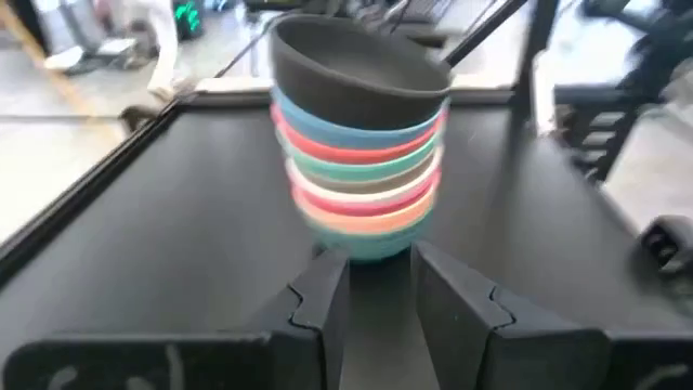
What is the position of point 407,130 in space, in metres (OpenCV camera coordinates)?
(0.044, -0.052, 0.266)

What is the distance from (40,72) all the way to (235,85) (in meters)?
4.451

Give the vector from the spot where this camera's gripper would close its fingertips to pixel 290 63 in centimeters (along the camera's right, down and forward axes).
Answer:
(-5.2, -11.5, 13.8)

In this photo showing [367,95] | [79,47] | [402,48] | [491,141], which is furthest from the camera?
[79,47]

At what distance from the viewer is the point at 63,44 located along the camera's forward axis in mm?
3933

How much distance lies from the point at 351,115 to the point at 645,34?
720 mm

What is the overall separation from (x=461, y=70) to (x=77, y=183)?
72.3cm

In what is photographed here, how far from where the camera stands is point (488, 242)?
1.374ft

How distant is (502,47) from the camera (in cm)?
73.1

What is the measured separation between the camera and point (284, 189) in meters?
0.520

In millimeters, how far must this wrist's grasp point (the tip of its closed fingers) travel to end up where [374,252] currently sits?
255

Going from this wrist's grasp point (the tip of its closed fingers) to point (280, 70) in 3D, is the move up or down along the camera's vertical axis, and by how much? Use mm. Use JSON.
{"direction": "up", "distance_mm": 114}

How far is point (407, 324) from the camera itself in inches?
13.29

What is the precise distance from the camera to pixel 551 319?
0.061m

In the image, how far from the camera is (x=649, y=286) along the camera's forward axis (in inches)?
14.09

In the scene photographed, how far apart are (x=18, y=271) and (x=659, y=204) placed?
7.945ft

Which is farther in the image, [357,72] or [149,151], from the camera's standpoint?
[149,151]

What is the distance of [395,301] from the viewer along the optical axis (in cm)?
35.8

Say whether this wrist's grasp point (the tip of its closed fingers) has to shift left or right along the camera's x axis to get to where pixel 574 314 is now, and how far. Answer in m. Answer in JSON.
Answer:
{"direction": "right", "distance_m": 0.209}

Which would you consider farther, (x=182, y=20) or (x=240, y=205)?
(x=182, y=20)

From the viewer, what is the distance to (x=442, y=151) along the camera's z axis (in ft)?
1.924

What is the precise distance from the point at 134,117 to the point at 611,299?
0.814 metres

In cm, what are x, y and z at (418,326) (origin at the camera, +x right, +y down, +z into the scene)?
(6.6, 12.3, 33.5)

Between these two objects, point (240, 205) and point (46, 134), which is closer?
point (240, 205)

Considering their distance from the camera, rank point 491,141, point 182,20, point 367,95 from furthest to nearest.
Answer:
point 182,20
point 491,141
point 367,95

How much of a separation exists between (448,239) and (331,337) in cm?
37.6

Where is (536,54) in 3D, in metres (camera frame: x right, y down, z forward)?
(0.353, -0.271, 0.654)
